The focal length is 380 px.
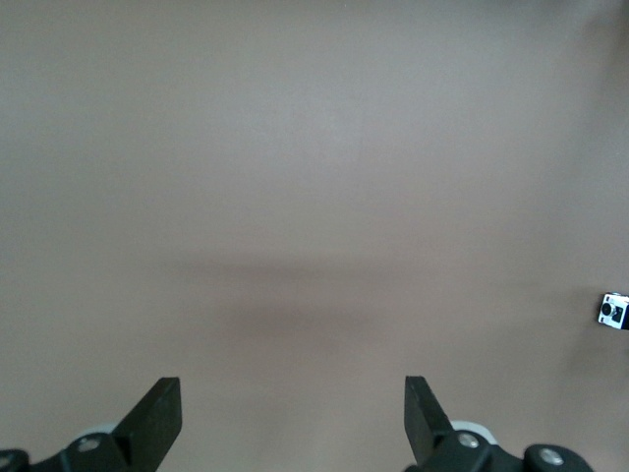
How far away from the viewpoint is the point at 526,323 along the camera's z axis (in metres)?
0.639

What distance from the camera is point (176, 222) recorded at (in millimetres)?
591

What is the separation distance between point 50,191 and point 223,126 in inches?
11.15

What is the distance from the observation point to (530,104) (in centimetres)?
58.2

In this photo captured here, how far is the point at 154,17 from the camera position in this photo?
0.543 m

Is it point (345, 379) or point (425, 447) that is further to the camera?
point (345, 379)

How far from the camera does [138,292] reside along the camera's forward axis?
1.989ft

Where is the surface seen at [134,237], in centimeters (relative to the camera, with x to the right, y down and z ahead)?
(-28.6, -0.4, 59.2)

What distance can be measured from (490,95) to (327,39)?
0.261 metres

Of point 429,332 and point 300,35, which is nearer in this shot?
point 300,35

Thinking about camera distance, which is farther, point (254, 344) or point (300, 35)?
point (254, 344)

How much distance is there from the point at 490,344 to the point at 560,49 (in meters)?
0.476

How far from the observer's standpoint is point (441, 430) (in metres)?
0.114

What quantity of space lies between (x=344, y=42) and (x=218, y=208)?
0.311 metres

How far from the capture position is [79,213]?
583 mm

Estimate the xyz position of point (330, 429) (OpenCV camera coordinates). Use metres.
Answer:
(0.023, 0.327, 0.657)

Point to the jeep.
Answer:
(616,310)

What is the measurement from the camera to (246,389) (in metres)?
0.639
